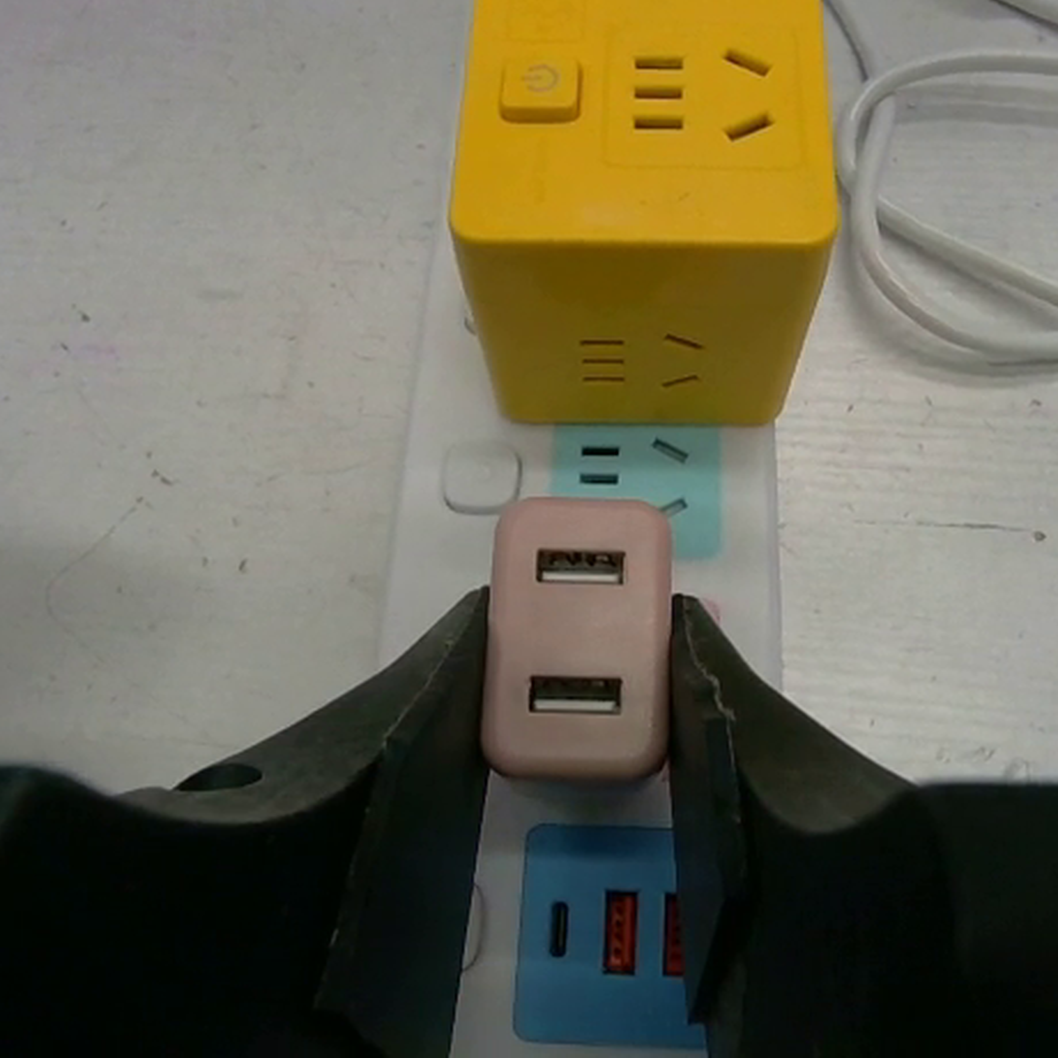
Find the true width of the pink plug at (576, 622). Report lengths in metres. 0.024 m
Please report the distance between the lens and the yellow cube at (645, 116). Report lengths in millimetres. Maybe 137 mm.
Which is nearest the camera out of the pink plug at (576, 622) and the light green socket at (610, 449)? That's the pink plug.
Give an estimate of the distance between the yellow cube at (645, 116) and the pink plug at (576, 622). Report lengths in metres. ~0.078 m
